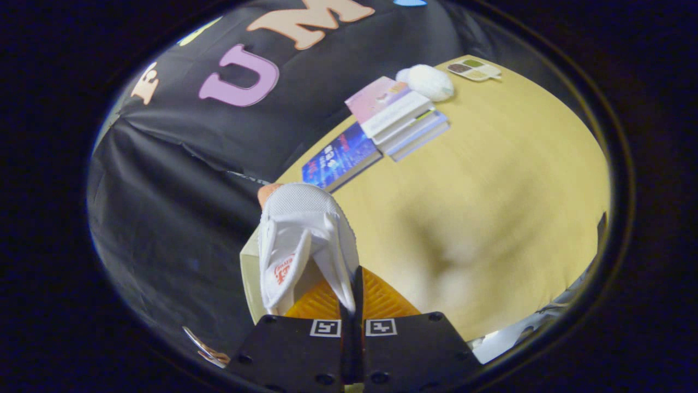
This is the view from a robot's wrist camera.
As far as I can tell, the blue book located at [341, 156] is 48.7 cm from the camera.
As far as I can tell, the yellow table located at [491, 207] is 23.9 cm from the camera.
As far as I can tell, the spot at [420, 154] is 37.1 cm from the camera.
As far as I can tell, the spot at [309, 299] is 9.3 cm from the camera.
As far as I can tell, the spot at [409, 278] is 28.5 cm from the camera.
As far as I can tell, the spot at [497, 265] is 19.6 cm from the camera.
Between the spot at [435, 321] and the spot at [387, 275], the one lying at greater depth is the spot at [387, 275].
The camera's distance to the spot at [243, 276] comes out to 36.6 cm.
